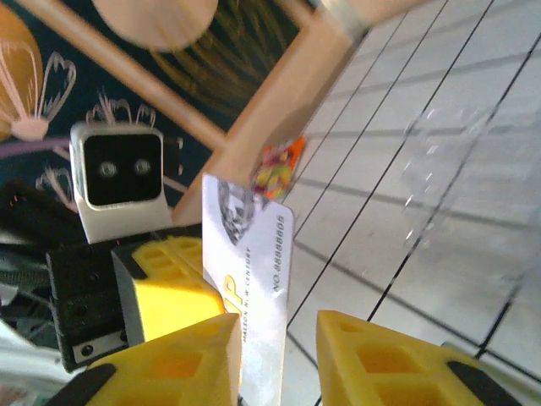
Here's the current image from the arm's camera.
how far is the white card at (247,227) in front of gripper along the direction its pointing 0.03 m ahead.
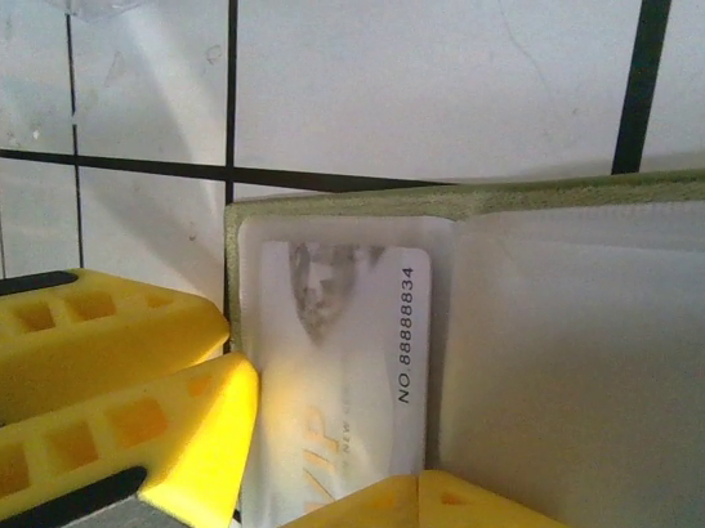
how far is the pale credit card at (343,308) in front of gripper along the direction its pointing 0.03 m ahead.
